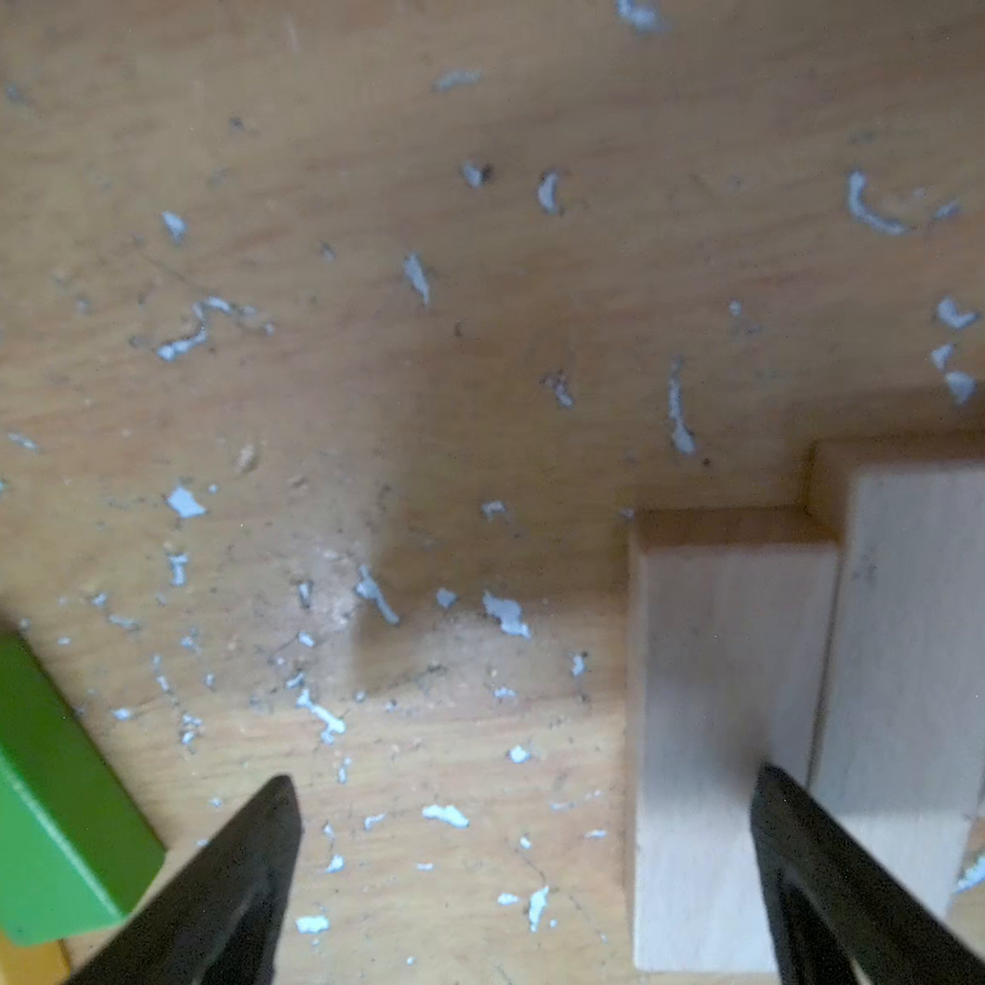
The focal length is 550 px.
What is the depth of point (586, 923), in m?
0.126
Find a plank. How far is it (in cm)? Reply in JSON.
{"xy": [938, 510], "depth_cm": 7.9}
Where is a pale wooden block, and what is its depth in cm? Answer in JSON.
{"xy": [730, 572], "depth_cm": 8.4}
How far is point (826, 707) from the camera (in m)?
0.093
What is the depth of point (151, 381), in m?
0.090
